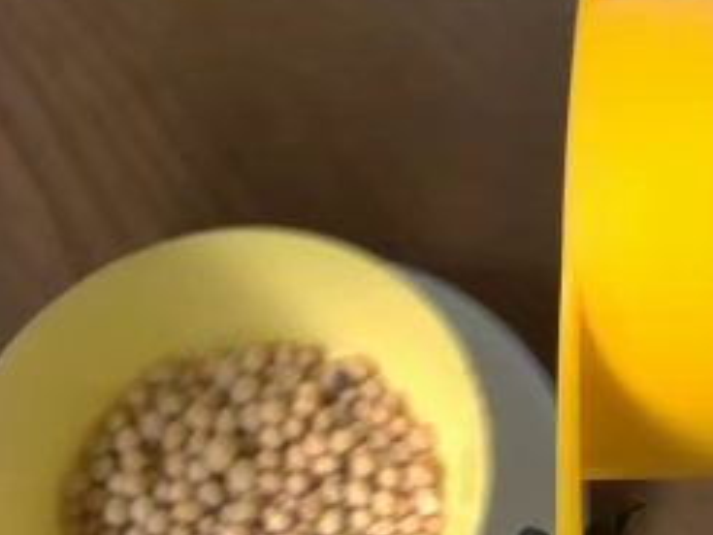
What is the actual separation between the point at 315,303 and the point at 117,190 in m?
0.140

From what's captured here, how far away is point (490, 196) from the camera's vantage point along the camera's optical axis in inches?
13.47

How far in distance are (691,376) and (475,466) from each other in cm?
12.0

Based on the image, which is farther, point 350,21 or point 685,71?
point 350,21

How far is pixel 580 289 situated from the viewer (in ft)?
0.296

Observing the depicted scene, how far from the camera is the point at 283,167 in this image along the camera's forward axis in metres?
0.361

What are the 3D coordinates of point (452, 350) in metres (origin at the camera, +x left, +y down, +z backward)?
(-0.023, 0.019, -0.219)

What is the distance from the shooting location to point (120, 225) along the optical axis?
0.356 metres

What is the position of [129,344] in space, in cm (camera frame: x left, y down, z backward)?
(5.7, 2.0, -26.1)

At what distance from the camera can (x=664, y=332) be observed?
91 millimetres

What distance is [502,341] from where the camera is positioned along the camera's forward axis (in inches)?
10.59

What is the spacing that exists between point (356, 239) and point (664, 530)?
0.476ft

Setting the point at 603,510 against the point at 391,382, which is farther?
the point at 603,510

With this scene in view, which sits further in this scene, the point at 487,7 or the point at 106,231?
the point at 487,7

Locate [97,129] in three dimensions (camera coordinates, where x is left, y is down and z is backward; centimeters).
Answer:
(9.4, -5.2, -38.0)

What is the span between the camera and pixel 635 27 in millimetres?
98

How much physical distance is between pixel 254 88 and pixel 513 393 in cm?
18.0

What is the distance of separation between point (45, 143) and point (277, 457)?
18.6 cm

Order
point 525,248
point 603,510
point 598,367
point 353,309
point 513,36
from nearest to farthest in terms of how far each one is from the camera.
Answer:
point 598,367 → point 353,309 → point 603,510 → point 525,248 → point 513,36

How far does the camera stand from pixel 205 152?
36.8 centimetres

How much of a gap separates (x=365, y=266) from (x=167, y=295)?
0.054 m

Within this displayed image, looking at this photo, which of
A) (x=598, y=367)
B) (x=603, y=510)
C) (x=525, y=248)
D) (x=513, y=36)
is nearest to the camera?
(x=598, y=367)

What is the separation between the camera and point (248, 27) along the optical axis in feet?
1.308
